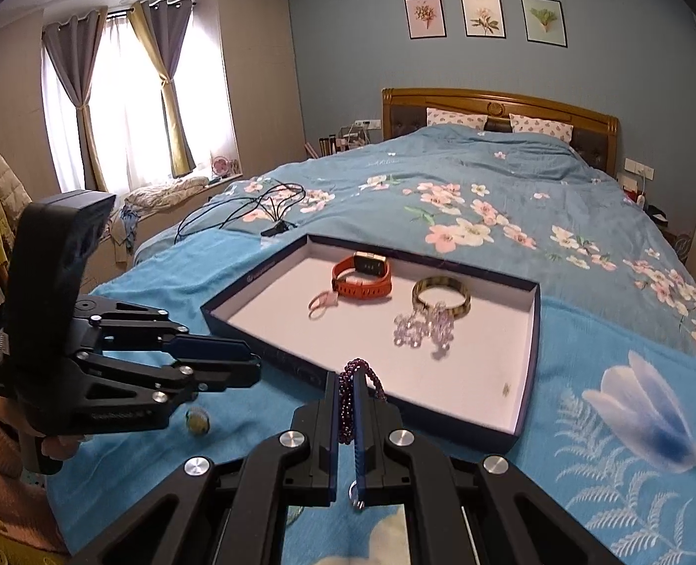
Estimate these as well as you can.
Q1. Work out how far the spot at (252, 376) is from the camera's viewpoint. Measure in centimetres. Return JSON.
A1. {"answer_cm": 17.7}

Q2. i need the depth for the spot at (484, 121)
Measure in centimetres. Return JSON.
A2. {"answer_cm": 171.2}

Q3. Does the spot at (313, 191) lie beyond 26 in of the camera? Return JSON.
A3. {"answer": true}

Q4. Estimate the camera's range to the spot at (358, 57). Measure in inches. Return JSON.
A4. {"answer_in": 82.0}

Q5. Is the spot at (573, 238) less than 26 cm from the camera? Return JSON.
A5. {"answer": false}

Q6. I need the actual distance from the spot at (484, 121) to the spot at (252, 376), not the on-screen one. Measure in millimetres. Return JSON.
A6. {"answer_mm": 2162}

